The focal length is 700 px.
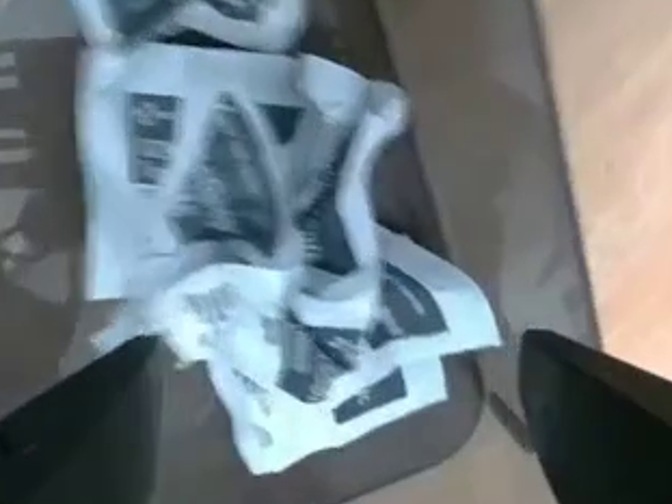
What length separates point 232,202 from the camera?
140mm

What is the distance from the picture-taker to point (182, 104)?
0.132 metres

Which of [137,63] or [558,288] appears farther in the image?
[558,288]

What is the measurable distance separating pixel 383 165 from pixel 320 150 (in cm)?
2.8

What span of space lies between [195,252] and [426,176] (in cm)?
5.9

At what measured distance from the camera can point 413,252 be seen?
15.5 cm

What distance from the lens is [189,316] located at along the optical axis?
14.4 centimetres

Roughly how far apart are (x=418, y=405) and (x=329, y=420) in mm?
24

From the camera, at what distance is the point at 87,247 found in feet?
0.502

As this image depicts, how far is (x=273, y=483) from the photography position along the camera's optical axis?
191 mm

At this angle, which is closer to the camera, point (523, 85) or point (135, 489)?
point (135, 489)

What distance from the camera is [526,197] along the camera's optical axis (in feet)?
0.576

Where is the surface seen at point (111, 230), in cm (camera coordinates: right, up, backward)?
(-4.6, 0.4, -14.0)

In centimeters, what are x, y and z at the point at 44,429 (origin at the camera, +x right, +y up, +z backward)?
(-3.1, -1.9, -7.1)

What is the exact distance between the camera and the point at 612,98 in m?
0.171

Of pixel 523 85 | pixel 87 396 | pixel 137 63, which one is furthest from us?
pixel 523 85

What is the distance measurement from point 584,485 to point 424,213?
0.088 meters

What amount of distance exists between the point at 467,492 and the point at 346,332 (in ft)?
0.270

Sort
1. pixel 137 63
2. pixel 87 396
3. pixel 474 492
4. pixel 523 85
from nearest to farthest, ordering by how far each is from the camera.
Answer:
1. pixel 87 396
2. pixel 137 63
3. pixel 523 85
4. pixel 474 492

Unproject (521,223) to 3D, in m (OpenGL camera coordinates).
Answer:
(0.045, 0.007, -0.178)

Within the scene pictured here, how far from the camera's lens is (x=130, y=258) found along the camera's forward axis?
0.143 meters

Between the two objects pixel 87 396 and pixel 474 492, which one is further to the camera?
pixel 474 492

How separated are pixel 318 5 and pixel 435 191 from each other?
0.169 feet
